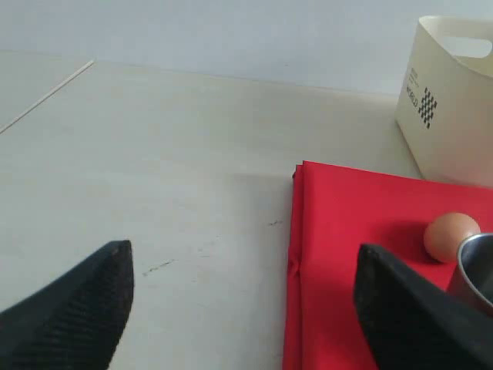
Could a small rightward step, from the camera's view, help line the gripper up with the cup?
Yes.
For someone behind the camera facing the same way, is the cup on their right-hand side?
Yes.
For the slowest grab of the red cloth at (x=344, y=207), should the gripper parked at the left or right edge of the picture be used?
Left.
